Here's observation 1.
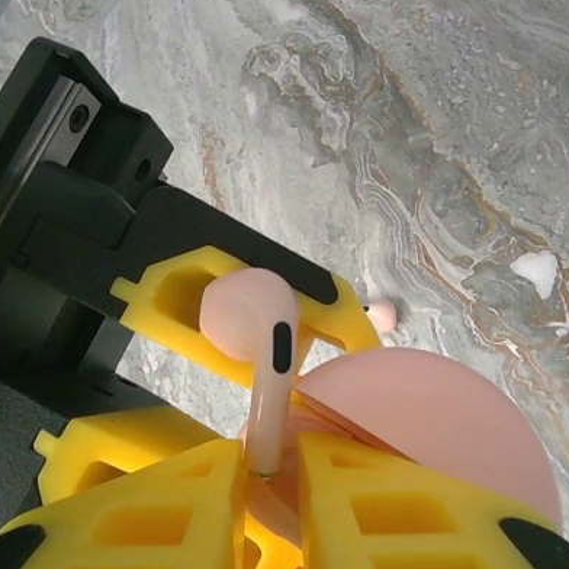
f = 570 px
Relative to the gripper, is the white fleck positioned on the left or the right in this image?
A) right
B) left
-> A)
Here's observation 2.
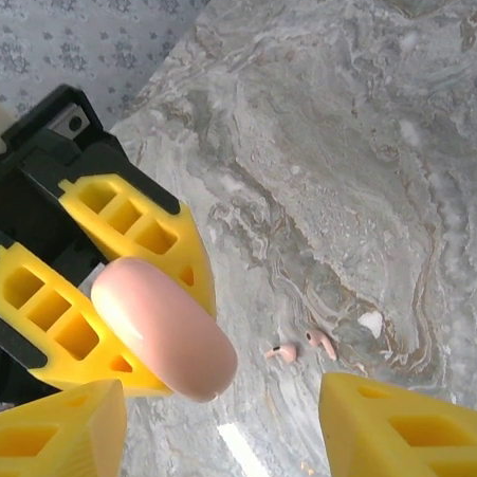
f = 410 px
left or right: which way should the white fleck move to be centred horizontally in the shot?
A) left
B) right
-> A)
